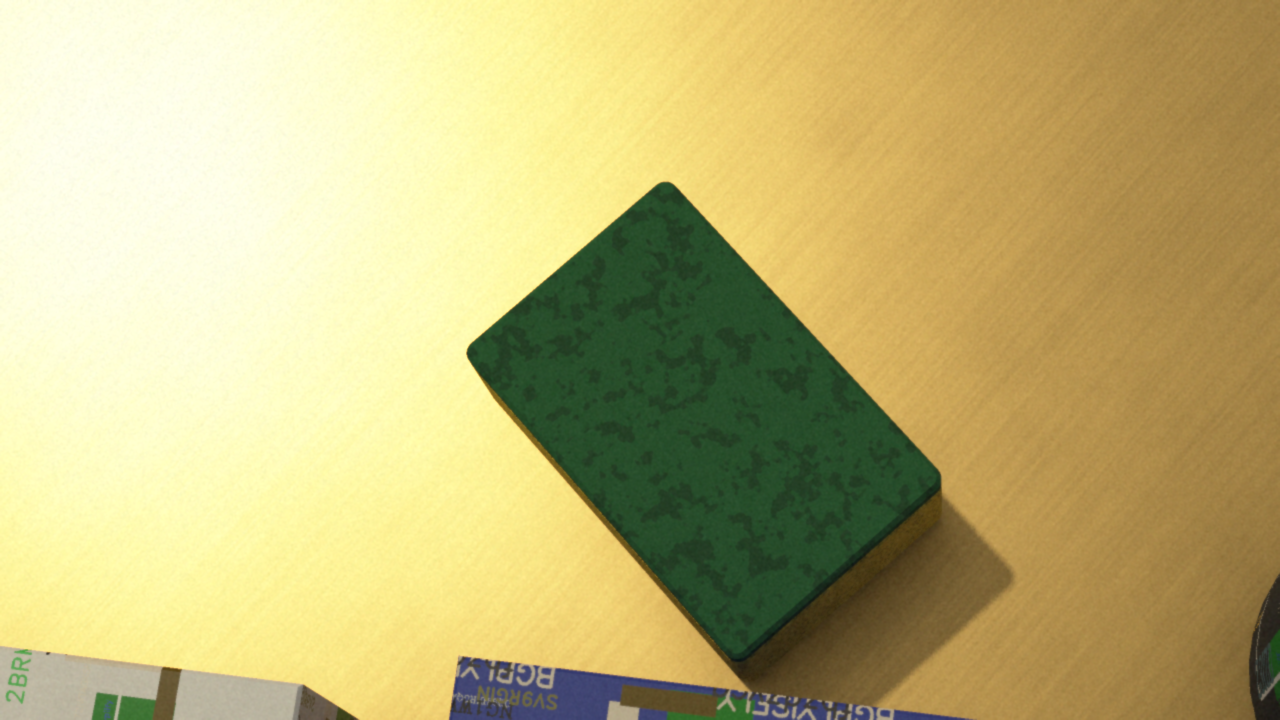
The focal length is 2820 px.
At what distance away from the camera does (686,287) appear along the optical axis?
592 mm

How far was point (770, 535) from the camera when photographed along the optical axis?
577 mm

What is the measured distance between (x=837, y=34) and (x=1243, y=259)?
104 mm

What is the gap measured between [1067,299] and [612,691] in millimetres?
154

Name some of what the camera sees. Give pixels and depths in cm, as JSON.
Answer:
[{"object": "sponge", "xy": [708, 430], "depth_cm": 58.4}]

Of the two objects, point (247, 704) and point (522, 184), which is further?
point (522, 184)

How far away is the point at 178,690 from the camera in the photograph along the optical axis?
554mm

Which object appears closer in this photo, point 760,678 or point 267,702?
point 267,702

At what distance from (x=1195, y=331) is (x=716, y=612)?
0.13 metres

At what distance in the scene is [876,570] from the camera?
23.75 inches

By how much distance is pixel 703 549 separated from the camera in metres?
0.58

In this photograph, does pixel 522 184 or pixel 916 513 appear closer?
pixel 916 513

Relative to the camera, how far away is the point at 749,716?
527mm

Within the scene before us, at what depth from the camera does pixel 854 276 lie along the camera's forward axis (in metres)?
0.63

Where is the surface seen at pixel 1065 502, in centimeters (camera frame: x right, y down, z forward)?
(9.2, 3.1, 60.9)

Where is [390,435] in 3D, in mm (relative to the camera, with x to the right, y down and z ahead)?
(-56, 17, 629)

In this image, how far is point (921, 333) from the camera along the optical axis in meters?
0.62

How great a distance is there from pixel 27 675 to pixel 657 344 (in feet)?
0.47
